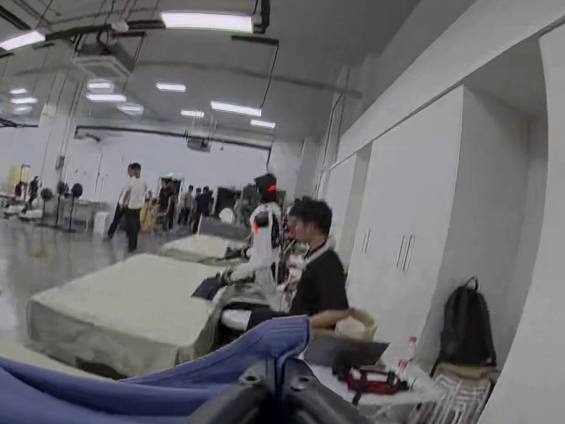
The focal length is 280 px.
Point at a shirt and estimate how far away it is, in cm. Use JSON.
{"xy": [322, 291], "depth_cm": 153.3}
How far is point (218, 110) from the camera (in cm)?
685.1
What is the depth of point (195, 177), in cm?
712.8
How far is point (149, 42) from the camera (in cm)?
521.5
